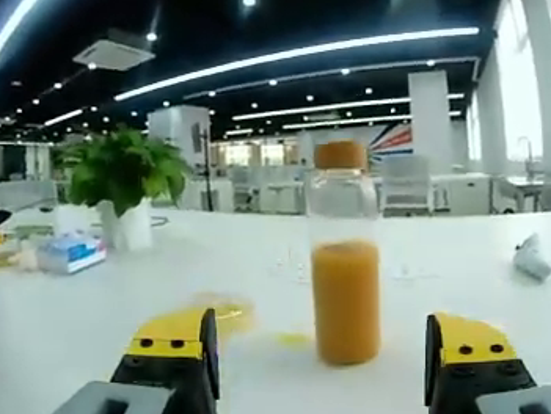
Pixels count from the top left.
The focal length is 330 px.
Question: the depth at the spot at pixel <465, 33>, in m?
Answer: 3.54 meters

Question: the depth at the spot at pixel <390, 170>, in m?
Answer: 2.86 meters

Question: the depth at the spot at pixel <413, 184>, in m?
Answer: 2.80 meters

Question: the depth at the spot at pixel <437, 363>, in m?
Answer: 0.08 meters

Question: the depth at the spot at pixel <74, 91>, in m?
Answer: 5.09 meters

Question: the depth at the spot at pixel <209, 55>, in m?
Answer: 4.39 meters

